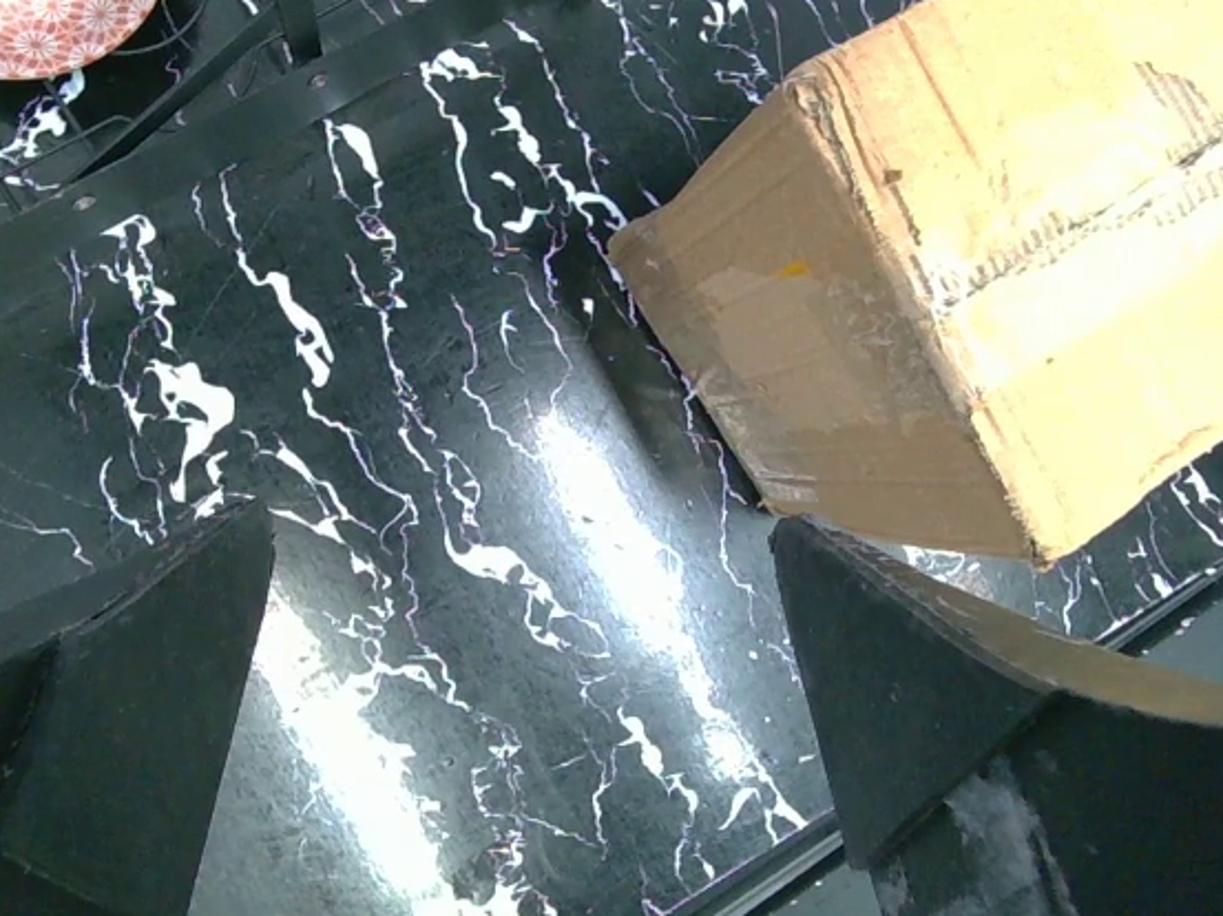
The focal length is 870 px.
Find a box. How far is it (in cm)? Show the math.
Pixel: (945, 288)
Edges: (900, 16), (1151, 488)
Size in the image = √((1151 − 900)² + (488 − 16)²) = 535 px
Real size ≈ 14.4 cm
Distance from the camera = focal length × real size / size in the image = 870 × 14.4 / 535 = 23.4 cm
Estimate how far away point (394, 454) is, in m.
0.371
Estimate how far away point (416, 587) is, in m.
0.369
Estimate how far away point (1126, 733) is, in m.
0.064
